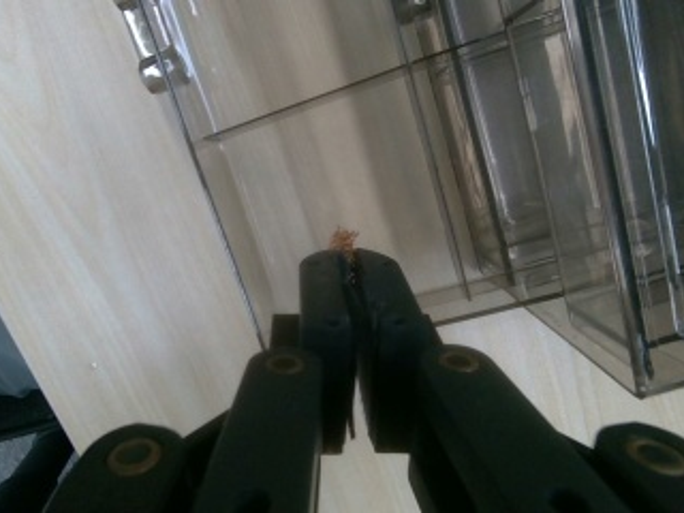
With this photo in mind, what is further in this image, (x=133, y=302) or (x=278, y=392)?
(x=133, y=302)

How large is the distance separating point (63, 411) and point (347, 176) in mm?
176

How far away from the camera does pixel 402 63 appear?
181mm

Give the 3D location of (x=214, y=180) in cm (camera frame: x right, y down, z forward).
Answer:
(-5.3, -3.2, 19.0)

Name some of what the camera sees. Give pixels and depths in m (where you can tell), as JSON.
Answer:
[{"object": "lid", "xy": [300, 97], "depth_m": 0.183}, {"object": "box", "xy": [535, 161]}]

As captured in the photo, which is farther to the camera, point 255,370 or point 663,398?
point 663,398

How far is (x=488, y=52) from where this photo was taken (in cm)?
18.1

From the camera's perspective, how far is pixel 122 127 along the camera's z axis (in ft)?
0.604

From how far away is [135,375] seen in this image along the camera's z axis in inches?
8.24

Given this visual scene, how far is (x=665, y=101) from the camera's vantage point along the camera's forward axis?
0.187m

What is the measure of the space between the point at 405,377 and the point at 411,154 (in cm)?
12.7

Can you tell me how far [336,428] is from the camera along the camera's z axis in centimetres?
8.0

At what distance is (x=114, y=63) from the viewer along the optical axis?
17.8cm

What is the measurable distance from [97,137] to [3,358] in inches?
6.34

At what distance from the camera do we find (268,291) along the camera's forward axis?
7.93 inches

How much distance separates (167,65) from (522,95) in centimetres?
13.1

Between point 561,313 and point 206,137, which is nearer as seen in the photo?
point 561,313

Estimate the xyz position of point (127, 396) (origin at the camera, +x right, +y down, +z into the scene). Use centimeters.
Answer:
(-10.2, 6.6, 21.2)
